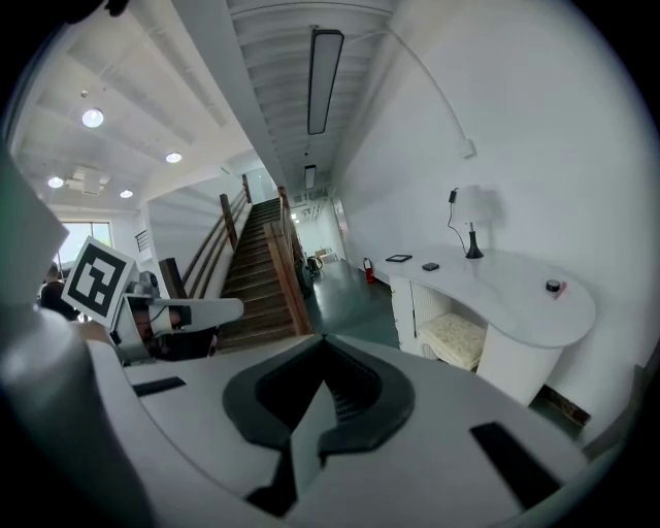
What depth does the camera see the spot at pixel (259, 149) at?
Answer:
Approximately 178 cm.
What depth does the camera see the spot at pixel (401, 131) at?
Answer:
Approximately 104 cm.
What depth does the camera see the spot at pixel (302, 170) at?
Answer:
Approximately 331 cm.
